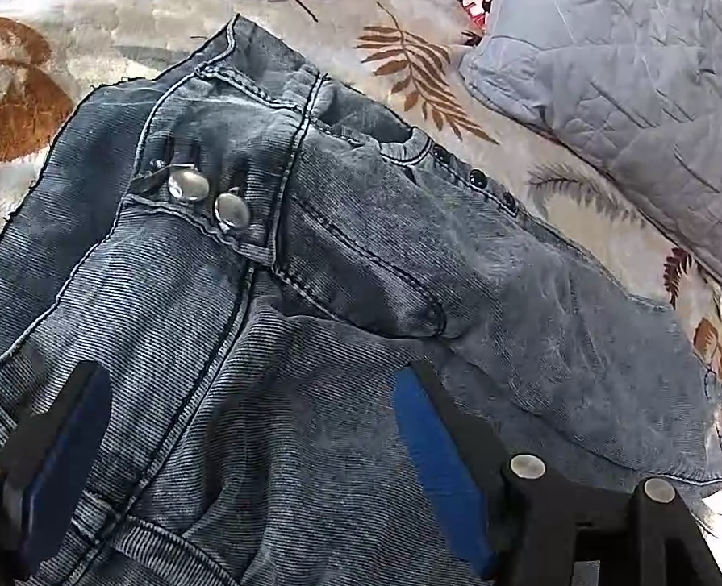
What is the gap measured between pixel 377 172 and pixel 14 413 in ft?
0.569

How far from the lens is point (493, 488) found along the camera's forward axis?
80mm

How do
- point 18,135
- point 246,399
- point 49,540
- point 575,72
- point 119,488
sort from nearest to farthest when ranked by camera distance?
1. point 49,540
2. point 119,488
3. point 246,399
4. point 18,135
5. point 575,72

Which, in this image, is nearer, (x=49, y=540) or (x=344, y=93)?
(x=49, y=540)

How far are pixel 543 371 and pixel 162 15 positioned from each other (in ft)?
1.084

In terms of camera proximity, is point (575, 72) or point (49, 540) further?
point (575, 72)

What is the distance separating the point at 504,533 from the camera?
0.073 meters

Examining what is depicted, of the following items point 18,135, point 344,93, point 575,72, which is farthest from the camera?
point 575,72

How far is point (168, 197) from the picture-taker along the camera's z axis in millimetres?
171

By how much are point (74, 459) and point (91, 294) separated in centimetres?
9.0

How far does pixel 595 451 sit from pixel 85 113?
1.096 feet

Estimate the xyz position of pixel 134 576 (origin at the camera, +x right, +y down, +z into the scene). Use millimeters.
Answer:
(-64, 91, 124)

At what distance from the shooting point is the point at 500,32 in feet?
1.447

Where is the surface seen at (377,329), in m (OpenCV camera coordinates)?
(0.007, 0.015, 0.211)

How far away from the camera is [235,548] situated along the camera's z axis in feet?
0.457

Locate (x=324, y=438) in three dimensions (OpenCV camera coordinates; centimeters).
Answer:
(-1.1, 5.2, 17.1)

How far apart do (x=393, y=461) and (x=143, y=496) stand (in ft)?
0.288

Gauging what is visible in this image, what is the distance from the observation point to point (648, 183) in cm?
48.5

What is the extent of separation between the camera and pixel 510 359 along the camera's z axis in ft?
0.828

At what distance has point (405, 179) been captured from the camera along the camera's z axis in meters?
0.224

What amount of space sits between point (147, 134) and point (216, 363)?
10.0 cm

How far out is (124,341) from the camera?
0.486 ft

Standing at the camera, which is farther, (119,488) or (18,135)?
(18,135)
